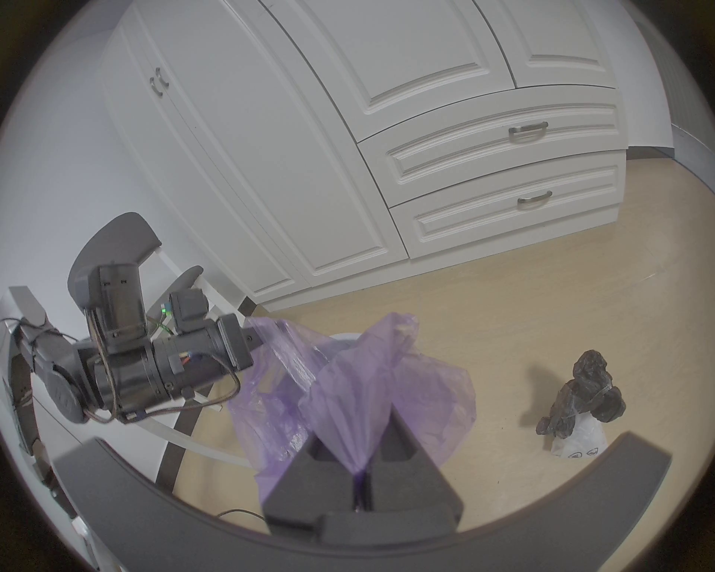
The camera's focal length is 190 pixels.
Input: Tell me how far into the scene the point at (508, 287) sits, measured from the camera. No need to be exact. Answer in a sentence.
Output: The distance from the camera to the point at (508, 287) is 17 in.
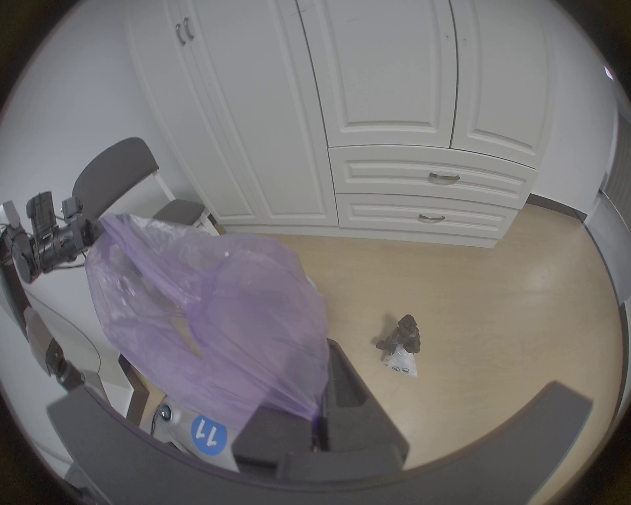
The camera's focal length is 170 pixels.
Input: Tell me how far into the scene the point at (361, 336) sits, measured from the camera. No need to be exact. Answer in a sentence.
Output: The distance from the camera to the point at (361, 336) is 21 in.
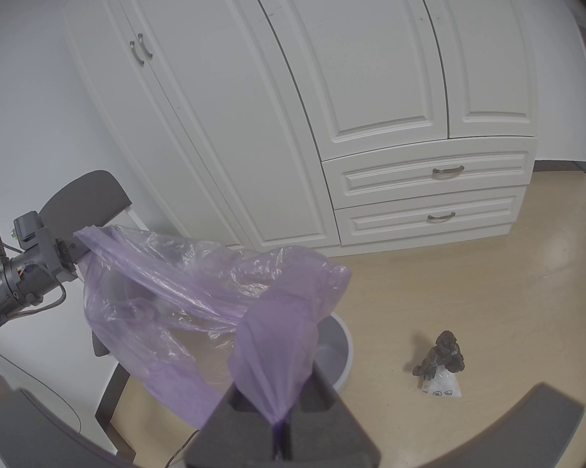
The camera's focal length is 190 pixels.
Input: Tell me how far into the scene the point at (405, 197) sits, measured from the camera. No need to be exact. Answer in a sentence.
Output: The distance from the camera to the point at (405, 197) is 23 in.
